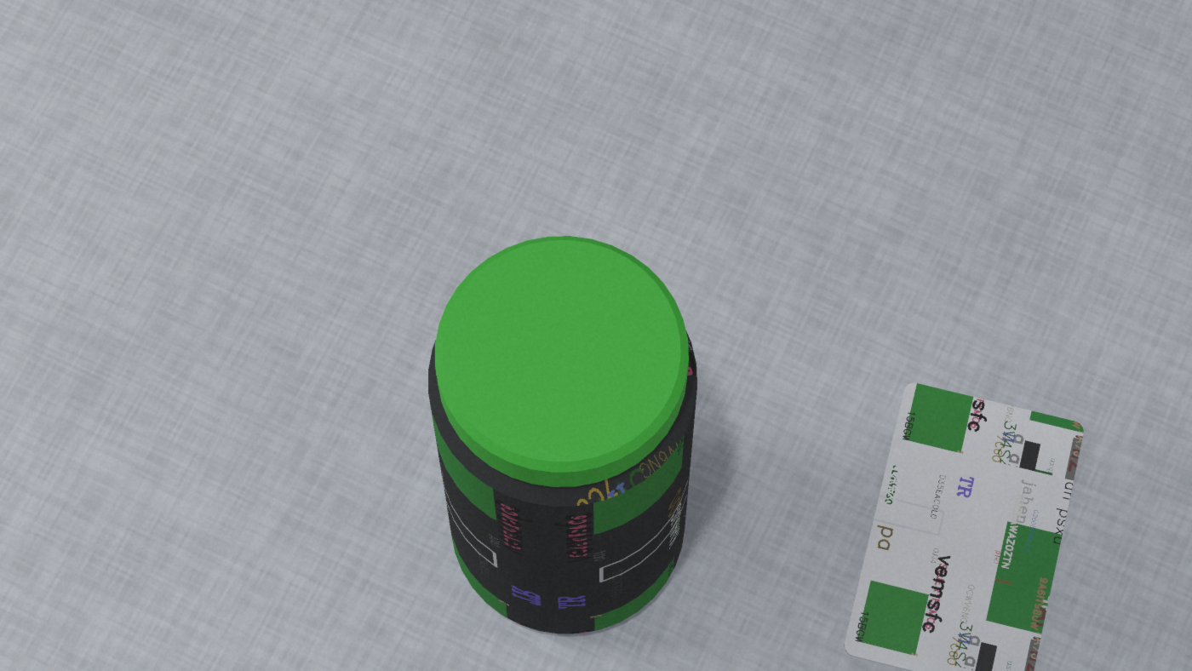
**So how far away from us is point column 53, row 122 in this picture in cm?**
87

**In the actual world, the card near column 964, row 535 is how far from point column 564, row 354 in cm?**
18

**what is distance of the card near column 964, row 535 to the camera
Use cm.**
82

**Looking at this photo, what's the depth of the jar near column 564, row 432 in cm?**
68

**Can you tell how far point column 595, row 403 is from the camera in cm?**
69

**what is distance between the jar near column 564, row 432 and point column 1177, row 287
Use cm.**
25

